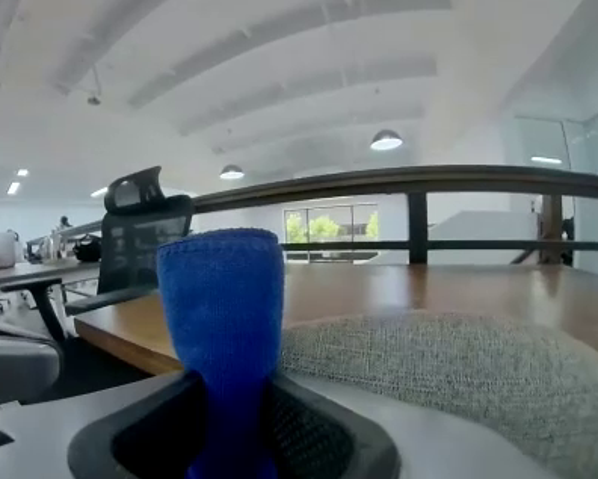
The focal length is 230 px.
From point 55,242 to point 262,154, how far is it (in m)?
5.513

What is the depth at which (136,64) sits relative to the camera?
2.439m

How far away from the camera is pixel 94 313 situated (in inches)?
8.88

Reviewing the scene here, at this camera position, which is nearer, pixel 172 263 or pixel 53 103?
pixel 172 263

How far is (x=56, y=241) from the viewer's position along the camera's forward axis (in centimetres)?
88.4

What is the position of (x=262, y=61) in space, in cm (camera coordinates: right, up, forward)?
(-42.3, 282.7, 316.1)

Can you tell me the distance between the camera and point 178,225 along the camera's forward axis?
2.347 feet

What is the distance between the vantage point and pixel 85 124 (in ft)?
8.753

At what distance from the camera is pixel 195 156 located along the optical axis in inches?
206.01

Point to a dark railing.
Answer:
(474, 191)

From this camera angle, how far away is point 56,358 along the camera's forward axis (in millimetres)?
60

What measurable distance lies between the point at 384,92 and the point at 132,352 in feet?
16.689

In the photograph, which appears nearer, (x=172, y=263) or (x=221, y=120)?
(x=172, y=263)

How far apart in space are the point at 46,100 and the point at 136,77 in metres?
1.507

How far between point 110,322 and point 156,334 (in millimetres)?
81

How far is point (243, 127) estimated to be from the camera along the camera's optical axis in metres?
4.778

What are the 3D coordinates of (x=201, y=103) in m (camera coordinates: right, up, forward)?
(-1.723, 2.682, 3.832)
